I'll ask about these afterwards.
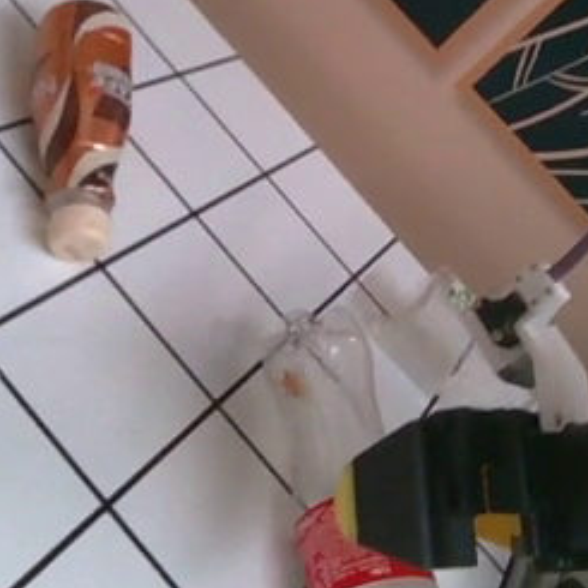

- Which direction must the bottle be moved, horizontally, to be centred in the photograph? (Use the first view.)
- right
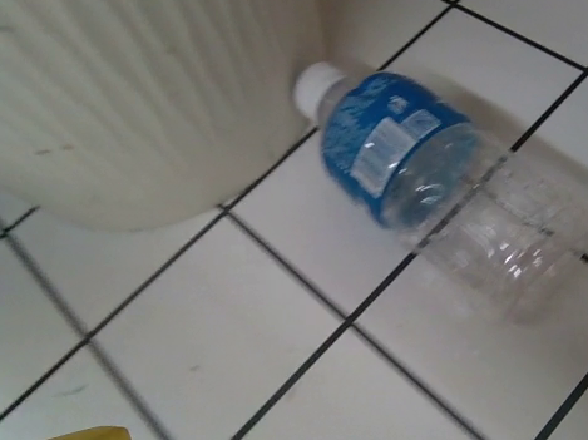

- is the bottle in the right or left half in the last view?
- right
